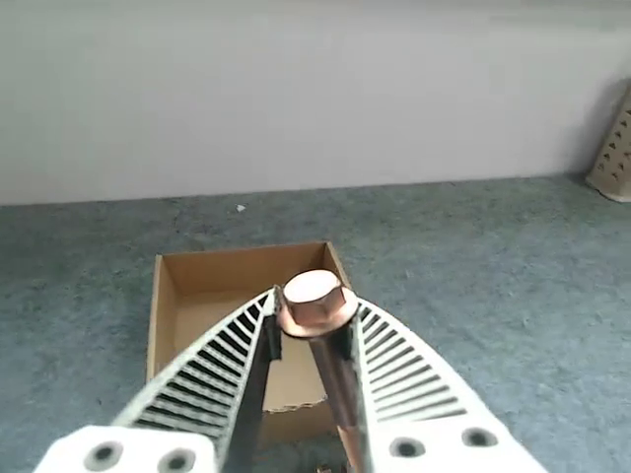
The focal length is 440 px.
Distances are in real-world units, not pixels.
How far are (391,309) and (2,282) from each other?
0.35 metres

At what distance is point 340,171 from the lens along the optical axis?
0.54 meters

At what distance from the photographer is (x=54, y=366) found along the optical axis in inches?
13.15

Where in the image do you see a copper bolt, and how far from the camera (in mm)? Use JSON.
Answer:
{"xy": [315, 294], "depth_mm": 116}

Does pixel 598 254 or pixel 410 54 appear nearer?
pixel 410 54

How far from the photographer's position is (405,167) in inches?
22.04

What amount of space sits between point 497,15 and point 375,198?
0.755 feet

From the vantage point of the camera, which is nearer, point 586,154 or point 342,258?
point 342,258

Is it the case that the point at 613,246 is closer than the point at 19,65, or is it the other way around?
the point at 19,65

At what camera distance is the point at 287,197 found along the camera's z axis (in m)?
0.53

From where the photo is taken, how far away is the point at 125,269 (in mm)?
418

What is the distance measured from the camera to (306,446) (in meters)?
0.30

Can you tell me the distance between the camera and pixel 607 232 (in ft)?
1.76

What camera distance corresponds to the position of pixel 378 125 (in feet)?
1.68

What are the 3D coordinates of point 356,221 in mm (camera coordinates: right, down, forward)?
(47, -17, 509)

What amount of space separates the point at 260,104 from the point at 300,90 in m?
0.04

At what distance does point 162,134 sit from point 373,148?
23.7 centimetres

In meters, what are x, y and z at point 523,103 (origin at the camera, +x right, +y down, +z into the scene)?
(0.249, -0.159, 0.536)
